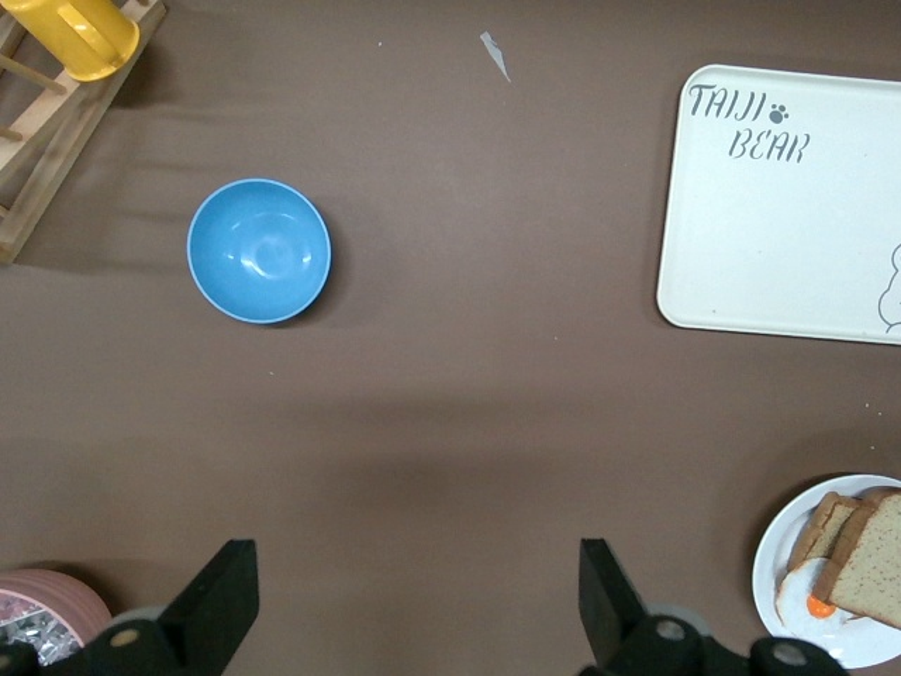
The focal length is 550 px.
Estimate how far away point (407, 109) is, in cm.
54.6
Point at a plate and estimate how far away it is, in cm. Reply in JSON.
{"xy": [865, 641], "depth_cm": 59.1}
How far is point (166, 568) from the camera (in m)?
0.60
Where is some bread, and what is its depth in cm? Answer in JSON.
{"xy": [859, 580], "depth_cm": 55.6}
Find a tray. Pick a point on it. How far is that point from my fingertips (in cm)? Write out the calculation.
Where the fingertips would meet: at (420, 550), depth ≈ 16.4 cm
Tray: at (783, 231), depth ≈ 56.5 cm
Forward = object depth − fingertip depth = 56.5 − 16.4 = 40.1 cm
Right of the fingertips ≈ 35.4 cm
Down from the fingertips ≈ -18.0 cm
Straight-line distance = √(forward² + right² + down²) = √(40.1² + 35.4² + (-18.0)²) = 56.4 cm
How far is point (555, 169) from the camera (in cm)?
55.6
